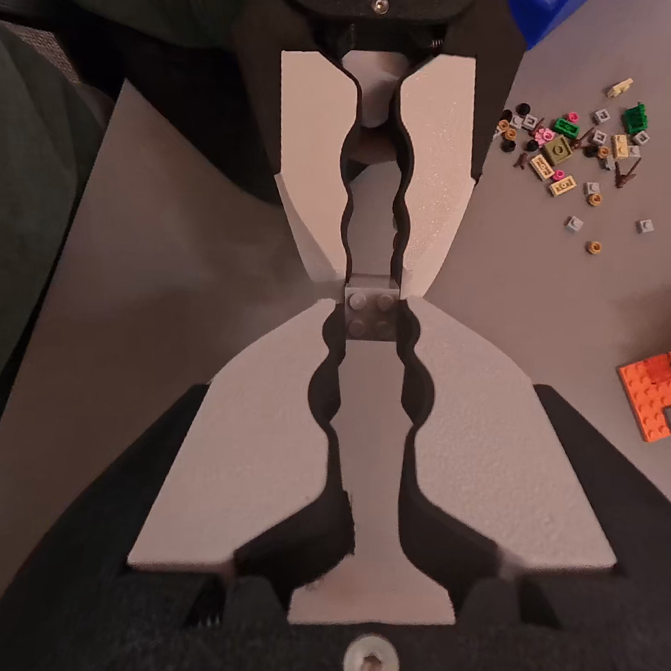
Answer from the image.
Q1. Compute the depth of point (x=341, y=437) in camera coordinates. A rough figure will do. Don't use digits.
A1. Twenty-seven centimetres.

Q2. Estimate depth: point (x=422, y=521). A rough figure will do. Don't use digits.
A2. Seven centimetres.

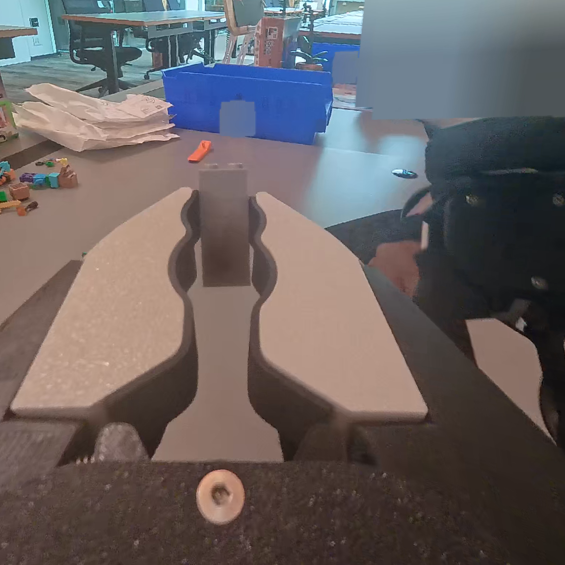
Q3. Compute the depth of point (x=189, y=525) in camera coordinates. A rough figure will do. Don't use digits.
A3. Five centimetres.

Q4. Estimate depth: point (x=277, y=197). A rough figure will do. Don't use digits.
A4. Forty-eight centimetres.

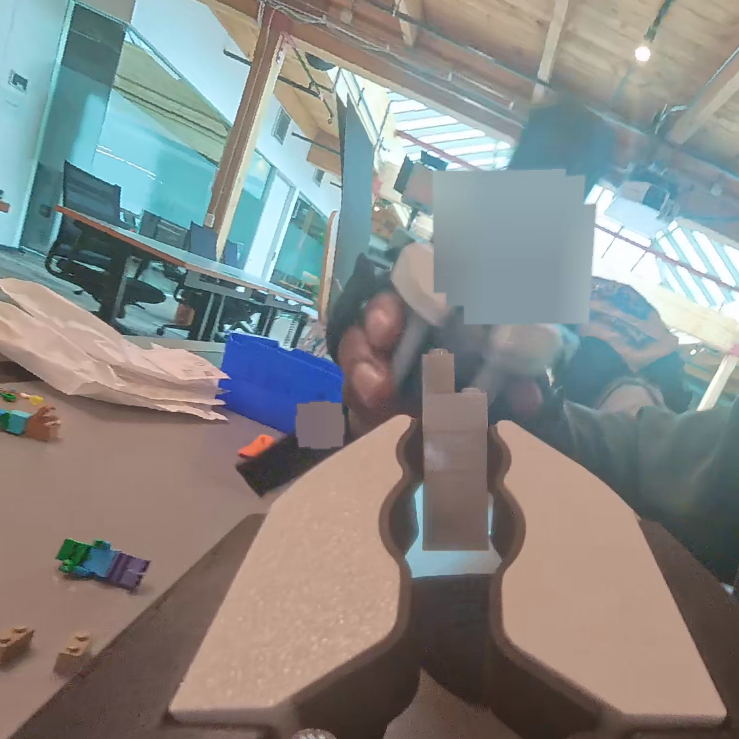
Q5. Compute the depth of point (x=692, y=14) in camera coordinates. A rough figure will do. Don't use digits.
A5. Three hundred fifty centimetres.

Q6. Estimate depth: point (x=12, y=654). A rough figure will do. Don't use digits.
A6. Twenty-three centimetres.

